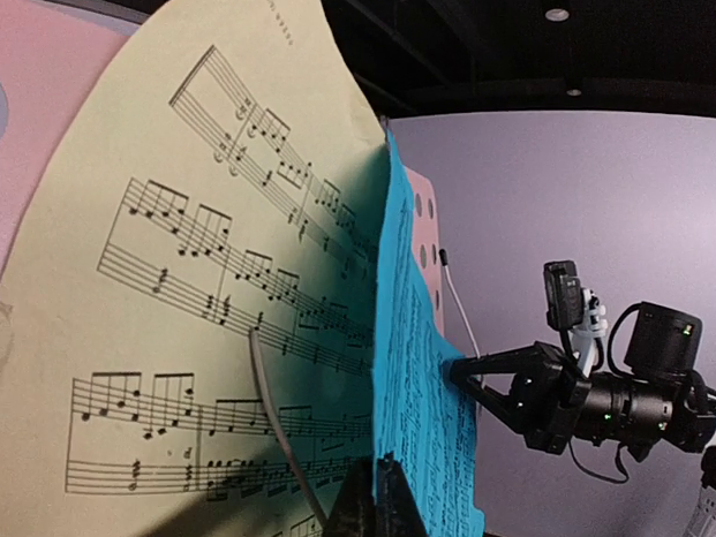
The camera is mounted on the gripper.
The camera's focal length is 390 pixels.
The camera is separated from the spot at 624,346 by 61.0 centimeters.
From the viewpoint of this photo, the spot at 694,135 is 50.6 centimeters away.
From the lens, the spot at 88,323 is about 6.6 centimeters away.
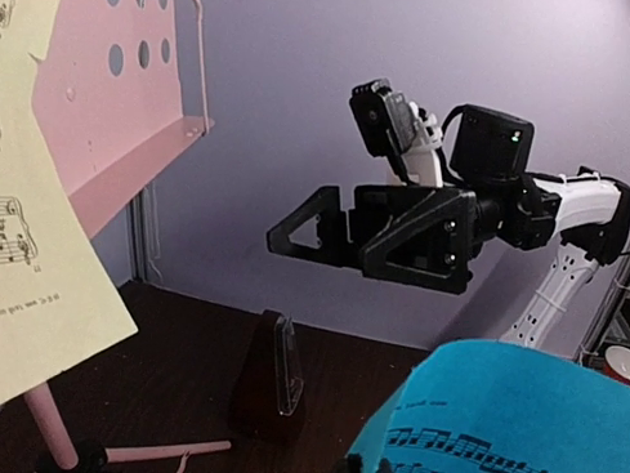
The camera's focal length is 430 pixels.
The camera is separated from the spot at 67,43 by 17.4 centimeters.
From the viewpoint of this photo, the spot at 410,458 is 16.2 centimeters away.
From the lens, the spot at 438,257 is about 26.2 centimeters away.
